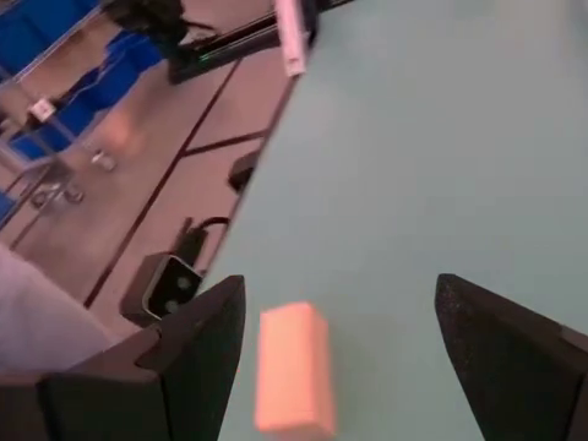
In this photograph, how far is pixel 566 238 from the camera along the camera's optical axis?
196mm

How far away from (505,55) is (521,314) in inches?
11.89

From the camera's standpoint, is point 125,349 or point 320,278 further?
point 320,278

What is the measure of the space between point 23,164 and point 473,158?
105.28 inches

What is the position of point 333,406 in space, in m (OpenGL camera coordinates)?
(0.020, -0.094, -0.199)

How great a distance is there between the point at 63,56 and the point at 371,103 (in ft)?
9.071

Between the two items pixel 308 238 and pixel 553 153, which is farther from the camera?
pixel 308 238

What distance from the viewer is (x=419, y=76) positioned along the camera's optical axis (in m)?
0.352

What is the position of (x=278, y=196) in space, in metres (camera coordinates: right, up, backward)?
(-0.013, 0.020, -0.341)

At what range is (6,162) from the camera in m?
2.272

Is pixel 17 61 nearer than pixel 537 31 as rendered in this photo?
No

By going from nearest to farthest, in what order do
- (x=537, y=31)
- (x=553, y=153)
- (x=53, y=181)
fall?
(x=553, y=153) → (x=537, y=31) → (x=53, y=181)

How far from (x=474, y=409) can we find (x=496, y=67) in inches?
11.69

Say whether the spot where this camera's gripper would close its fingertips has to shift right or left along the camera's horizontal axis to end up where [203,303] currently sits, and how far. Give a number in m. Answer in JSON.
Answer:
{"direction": "left", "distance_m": 0.032}

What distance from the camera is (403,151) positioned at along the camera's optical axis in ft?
0.979

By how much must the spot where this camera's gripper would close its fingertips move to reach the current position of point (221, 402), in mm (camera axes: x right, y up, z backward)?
(-28, -20, 25)

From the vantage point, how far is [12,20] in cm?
222.5

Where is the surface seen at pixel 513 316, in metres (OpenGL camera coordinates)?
(0.044, -0.019, -0.077)

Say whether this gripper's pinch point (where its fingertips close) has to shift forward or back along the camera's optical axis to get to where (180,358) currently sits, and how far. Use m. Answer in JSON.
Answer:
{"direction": "back", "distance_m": 0.046}

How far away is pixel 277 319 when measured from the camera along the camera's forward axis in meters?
0.216

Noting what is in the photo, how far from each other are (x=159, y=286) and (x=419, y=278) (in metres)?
0.174

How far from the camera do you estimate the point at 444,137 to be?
28.6cm

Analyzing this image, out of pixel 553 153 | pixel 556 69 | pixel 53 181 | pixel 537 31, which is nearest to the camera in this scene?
pixel 553 153

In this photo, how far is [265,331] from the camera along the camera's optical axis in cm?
21.4

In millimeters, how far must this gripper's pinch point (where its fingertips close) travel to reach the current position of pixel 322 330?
121

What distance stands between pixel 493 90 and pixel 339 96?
15.0 cm

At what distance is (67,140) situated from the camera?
92.75 inches
